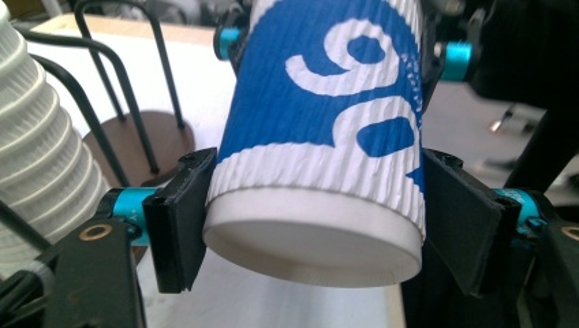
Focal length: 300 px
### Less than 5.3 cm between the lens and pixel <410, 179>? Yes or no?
No.

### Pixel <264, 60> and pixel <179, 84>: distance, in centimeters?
34.5 cm.

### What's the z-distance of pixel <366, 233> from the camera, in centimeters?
6.3 cm.

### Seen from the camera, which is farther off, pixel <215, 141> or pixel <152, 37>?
Pixel <152, 37>.

